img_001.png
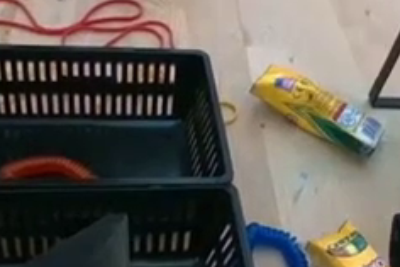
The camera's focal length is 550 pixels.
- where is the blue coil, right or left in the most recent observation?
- Right
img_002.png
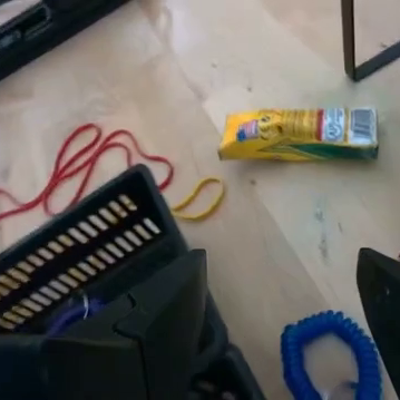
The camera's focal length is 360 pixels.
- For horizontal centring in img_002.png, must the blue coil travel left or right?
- Left
